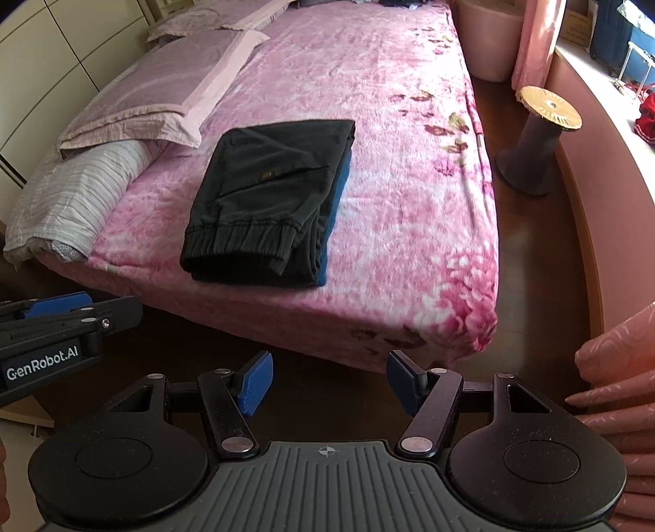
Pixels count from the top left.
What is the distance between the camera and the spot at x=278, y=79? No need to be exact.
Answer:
79 cm
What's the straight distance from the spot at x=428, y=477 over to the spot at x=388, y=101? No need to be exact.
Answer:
77 cm
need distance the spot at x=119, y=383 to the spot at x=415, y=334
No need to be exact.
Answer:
113 cm
